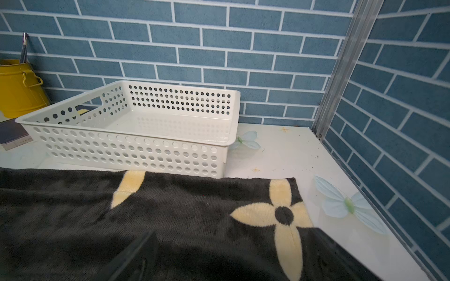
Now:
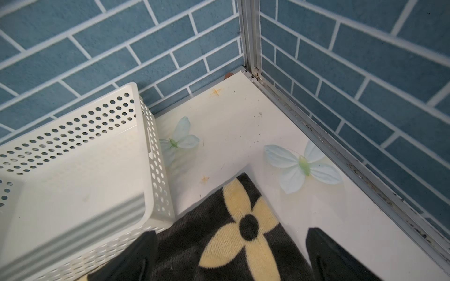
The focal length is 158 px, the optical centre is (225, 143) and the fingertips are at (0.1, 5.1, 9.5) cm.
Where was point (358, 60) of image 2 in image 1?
[424, 140]
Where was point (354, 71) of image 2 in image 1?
[419, 149]
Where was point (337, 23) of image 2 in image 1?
[410, 111]
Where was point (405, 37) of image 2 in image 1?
out of view
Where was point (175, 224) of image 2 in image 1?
[224, 178]
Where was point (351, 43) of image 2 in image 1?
[419, 127]
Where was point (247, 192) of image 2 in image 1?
[292, 192]
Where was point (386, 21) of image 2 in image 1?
out of view
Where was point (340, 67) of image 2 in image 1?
[405, 144]
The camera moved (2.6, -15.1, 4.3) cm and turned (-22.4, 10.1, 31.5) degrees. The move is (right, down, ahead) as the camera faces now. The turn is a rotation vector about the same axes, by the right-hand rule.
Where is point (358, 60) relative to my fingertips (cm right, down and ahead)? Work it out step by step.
Same point in image 1: (424, 140)
Lens distortion: small, but non-square pixels can throw off triangulation
Estimated depth ≈ 20.1 cm
Right of the camera ≈ 17.0 cm
Down from the camera ≈ -9.9 cm
From the fingertips = (right, down, depth) − fingertips = (17.0, -9.9, 20.1) − (0.1, 5.1, 9.5) = (16.9, -15.0, 10.6) cm
Would the fingertips close on that exact spot? no
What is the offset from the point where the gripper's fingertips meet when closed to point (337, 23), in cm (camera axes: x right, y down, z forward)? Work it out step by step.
Same point in image 1: (410, 111)
Lens distortion: small
With the camera's turn undone = (410, 111) rotated by (22.4, -10.1, -31.5) degrees = (334, -51)
Shift in y = -51 − 23 = -74 px
Pixels from centre = -51 − 143 = -194 px
Depth = (focal length × move down − pixels from centre × move ahead) / shift = (158 × (-15.1) − (-194) × 4.3) / (-74) = (-2385.8 − (-834.2)) / (-74) = -1551.6 / (-74) = 21.0 cm
Right of the camera ≈ 14.9 cm
Down from the camera ≈ -15.0 cm
From the fingertips = (right, down, depth) − fingertips = (14.9, -15.0, 21.0) − (0.1, 5.1, 9.5) = (14.8, -20.1, 11.5) cm
Would the fingertips close on that exact spot? no
